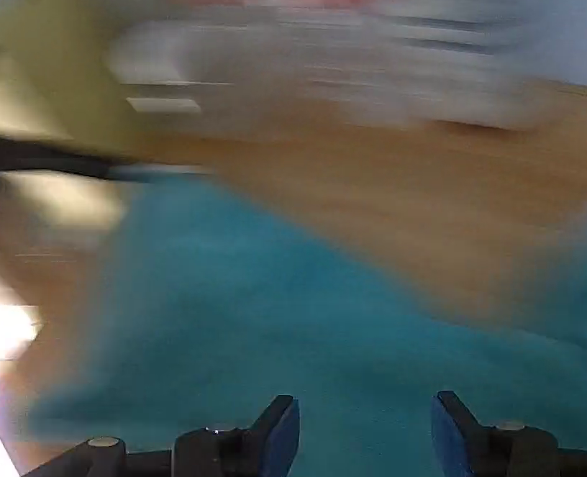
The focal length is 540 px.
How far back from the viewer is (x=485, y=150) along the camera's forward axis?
307 millimetres

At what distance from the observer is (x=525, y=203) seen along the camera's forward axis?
271 millimetres

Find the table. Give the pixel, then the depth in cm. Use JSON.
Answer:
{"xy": [446, 196], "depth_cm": 30.1}

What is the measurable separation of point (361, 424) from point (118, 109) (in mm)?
444

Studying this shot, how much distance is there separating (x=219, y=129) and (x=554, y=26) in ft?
0.982

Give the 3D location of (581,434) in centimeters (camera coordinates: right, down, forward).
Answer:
(11.6, 7.9, 18.4)

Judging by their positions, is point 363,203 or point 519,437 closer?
point 519,437

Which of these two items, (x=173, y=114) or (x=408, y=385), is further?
(x=173, y=114)

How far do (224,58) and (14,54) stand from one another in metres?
0.215

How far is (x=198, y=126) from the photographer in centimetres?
51.2

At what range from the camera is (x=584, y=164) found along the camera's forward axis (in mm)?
268

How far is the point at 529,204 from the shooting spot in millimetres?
268

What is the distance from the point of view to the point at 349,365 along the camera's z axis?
26.1cm

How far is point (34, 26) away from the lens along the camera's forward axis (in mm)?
465

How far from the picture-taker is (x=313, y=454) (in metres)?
0.242

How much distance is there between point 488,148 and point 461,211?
5.0 centimetres

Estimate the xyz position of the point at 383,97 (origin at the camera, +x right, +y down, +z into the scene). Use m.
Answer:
(0.063, -0.103, 0.375)

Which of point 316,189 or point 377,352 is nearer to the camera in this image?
point 377,352
